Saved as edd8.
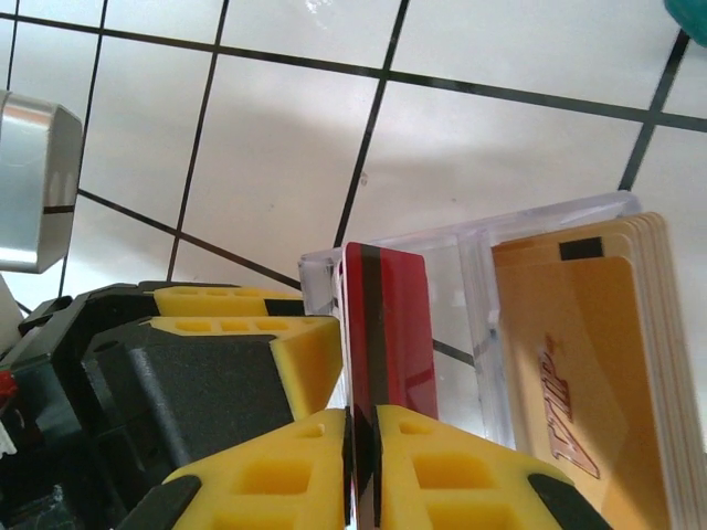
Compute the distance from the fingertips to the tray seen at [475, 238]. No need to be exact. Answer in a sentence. The distance separating the tray seen at [475, 238] from the fingertips is 10 centimetres.
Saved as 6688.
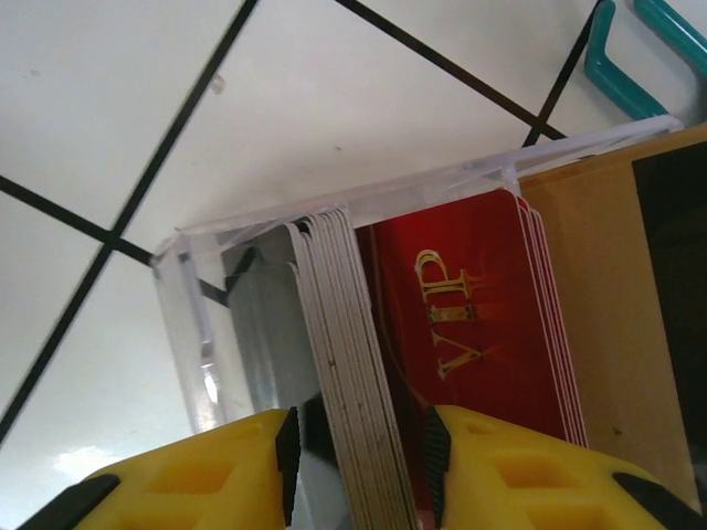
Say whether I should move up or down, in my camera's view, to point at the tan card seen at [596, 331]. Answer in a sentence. From the wrist cam's viewpoint, getting the tool on the tan card seen at [596, 331] means going up.
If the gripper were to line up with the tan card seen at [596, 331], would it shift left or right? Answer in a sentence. In the photo, the tan card seen at [596, 331] is found to the right of the gripper.
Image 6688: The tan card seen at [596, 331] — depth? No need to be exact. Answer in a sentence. The tan card seen at [596, 331] has a depth from the camera of 9 centimetres.
